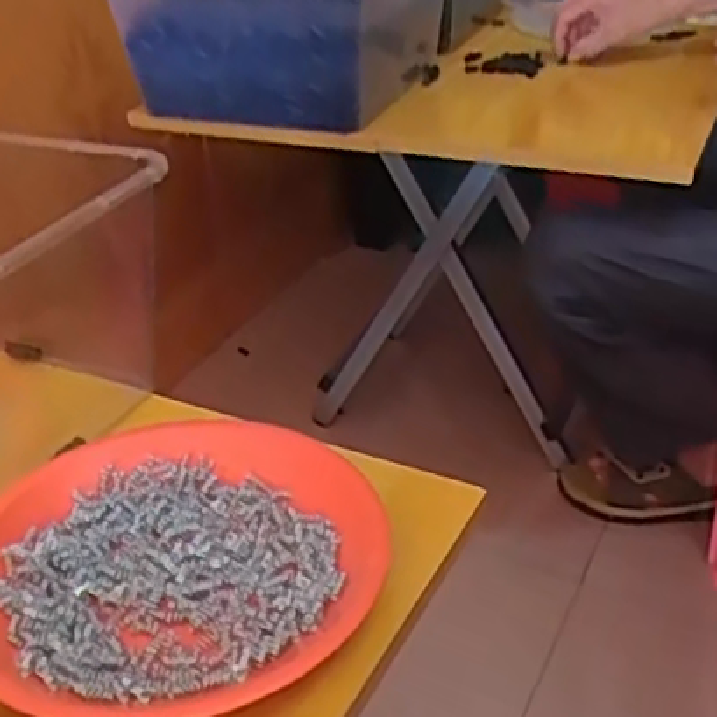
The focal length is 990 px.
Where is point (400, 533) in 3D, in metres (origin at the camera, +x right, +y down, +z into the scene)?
(0.021, 0.089, 0.502)

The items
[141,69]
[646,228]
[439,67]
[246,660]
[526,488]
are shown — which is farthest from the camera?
[526,488]

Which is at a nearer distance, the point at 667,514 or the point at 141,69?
the point at 141,69

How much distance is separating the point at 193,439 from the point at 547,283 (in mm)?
530

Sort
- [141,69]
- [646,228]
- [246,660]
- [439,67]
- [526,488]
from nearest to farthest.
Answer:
[246,660] < [646,228] < [141,69] < [439,67] < [526,488]

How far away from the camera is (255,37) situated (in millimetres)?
927

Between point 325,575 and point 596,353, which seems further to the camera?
point 596,353

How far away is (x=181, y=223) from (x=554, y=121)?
597 mm

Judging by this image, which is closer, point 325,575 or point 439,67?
point 325,575

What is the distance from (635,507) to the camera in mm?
1228

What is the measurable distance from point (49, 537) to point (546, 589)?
31.37 inches

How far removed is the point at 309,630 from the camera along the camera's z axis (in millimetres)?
423

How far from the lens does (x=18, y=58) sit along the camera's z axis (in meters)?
1.084

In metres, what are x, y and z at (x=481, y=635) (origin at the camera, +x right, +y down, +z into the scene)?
(0.135, 0.306, 1.092)

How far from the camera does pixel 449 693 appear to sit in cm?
102.5

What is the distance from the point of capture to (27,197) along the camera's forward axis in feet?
3.743

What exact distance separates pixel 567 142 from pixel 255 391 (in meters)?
0.704

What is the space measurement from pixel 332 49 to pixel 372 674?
2.097ft

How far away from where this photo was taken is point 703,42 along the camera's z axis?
119.4 centimetres

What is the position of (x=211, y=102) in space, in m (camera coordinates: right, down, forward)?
(-0.152, -0.263, 1.020)

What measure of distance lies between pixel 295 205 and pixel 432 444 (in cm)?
55.1

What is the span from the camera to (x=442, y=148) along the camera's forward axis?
975mm

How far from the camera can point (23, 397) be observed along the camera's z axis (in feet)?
1.960
